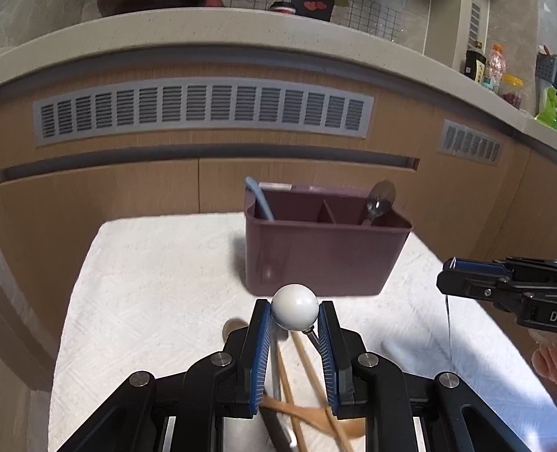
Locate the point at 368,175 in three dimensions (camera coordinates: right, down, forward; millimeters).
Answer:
(174, -100, 499)

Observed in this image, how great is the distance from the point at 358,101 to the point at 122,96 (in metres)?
0.38

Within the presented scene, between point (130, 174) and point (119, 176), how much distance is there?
0.072 feet

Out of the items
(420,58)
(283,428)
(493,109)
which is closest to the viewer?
(283,428)

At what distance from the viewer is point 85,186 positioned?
1.223 ft

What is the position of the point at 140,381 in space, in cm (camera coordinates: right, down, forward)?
(-4.3, 4.6, 6.4)

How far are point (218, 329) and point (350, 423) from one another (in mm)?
160

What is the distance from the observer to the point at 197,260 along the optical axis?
1.146 feet

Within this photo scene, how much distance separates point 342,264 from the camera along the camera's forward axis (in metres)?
0.29

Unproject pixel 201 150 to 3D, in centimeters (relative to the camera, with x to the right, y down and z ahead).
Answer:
(-12.5, -12.2, 41.2)

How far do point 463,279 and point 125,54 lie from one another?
0.47 m

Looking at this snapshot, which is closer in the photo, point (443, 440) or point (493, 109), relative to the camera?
point (443, 440)

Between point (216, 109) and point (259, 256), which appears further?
point (216, 109)

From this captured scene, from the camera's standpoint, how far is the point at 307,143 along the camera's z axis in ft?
1.44

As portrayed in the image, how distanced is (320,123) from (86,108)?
0.38m

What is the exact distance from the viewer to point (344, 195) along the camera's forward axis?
1.082 feet

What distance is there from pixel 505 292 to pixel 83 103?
528 millimetres

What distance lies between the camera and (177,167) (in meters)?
0.41

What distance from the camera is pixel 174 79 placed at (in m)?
0.33

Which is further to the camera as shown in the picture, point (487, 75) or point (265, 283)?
point (487, 75)

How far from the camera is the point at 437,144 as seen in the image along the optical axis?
49.7 centimetres

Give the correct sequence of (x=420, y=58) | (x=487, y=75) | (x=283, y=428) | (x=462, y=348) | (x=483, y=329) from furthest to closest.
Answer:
(x=487, y=75)
(x=420, y=58)
(x=483, y=329)
(x=462, y=348)
(x=283, y=428)

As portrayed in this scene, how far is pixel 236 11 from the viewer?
10.98 inches
